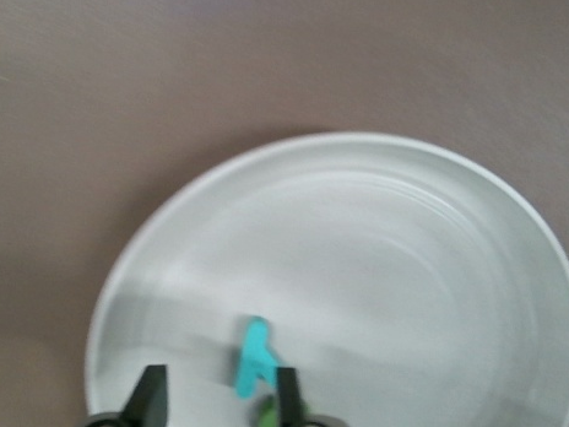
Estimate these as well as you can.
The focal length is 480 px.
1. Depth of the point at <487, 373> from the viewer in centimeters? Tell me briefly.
Roughly 21.1 centimeters from the viewpoint.
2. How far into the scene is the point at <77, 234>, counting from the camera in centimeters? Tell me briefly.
I'd say 18.7 centimeters.
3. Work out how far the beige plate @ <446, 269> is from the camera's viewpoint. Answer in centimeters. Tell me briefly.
20.1 centimeters from the camera.
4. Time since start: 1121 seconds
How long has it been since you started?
1121 seconds
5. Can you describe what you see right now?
I see a pale round plate on a brownish surface, with a small teal object and part of something green near my dark gripper fingers.
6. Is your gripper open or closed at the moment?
My gripper is open.
